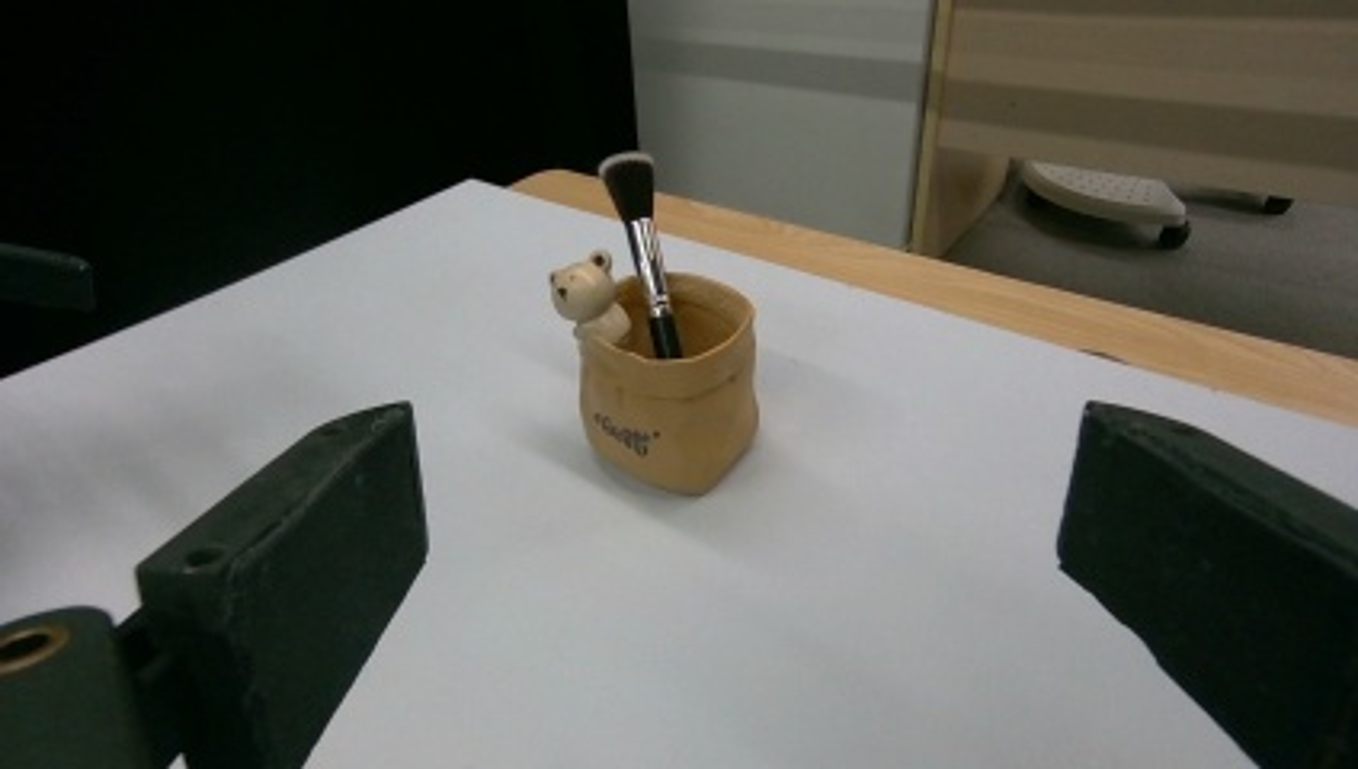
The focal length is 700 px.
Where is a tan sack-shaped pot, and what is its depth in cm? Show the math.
Position in the image: (667, 408)
Opposite edges: (581, 382), (751, 382)
Size in pixels = 751 − 581 = 170 px
True size ≈ 7.4 cm
Distance from the camera = focal length × true size / size in pixels = 700 × 7.4 / 170 = 30.5 cm
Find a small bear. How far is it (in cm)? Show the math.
Position in the image: (587, 305)
Opposite edges: (577, 263), (599, 336)
Size in pixels = √((599 − 577)² + (336 − 263)²) = 76 px
True size ≈ 3.1 cm
Distance from the camera = focal length × true size / size in pixels = 700 × 3.1 / 76 = 28.6 cm
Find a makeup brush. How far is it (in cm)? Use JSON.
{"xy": [629, 168], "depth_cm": 31.5}
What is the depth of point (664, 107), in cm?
170.8
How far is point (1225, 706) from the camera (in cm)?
7.1
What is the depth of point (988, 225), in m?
1.832
